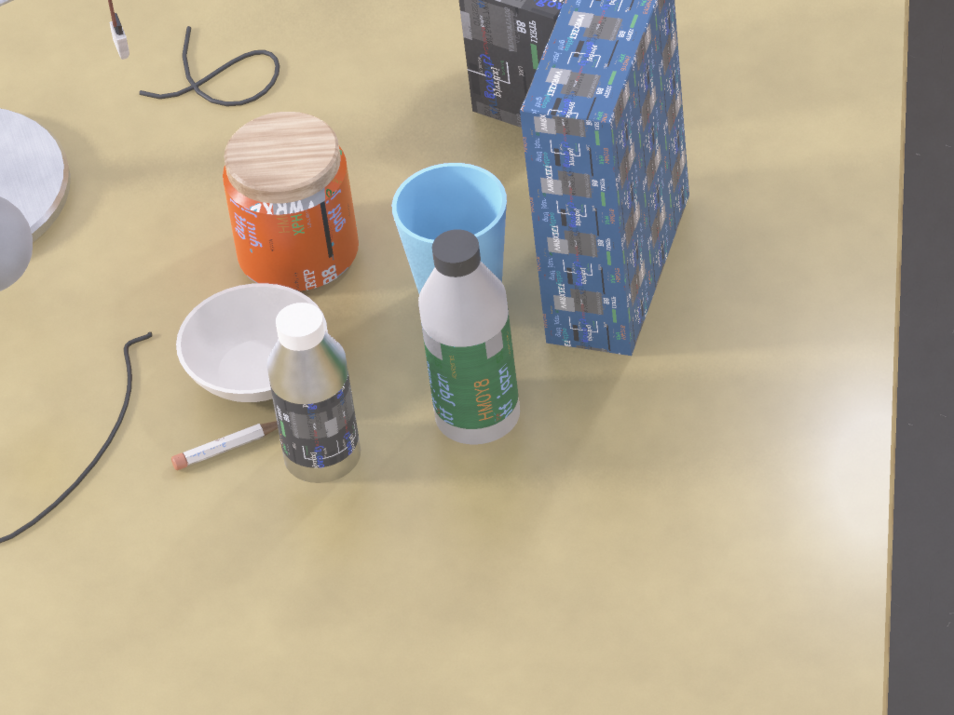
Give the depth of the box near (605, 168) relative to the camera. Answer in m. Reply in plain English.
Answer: The box near (605, 168) lies at roughly 2.7 metres from the camera.
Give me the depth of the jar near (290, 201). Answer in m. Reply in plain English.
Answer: The camera is separated from the jar near (290, 201) by 2.9 metres.
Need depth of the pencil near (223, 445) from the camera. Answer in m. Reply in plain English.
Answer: Measured from the camera, the pencil near (223, 445) is 2.8 metres away.
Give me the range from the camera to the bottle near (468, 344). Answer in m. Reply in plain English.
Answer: Relative to the camera, the bottle near (468, 344) sits at a depth of 2.8 metres.
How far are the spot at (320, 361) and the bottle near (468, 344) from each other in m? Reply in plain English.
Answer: The distance of the spot at (320, 361) from the bottle near (468, 344) is about 0.1 metres.
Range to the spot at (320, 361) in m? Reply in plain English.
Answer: From where the picture was taken, the spot at (320, 361) is about 2.7 metres away.
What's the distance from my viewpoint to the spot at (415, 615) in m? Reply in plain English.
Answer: The image puts the spot at (415, 615) at a depth of 2.7 metres.
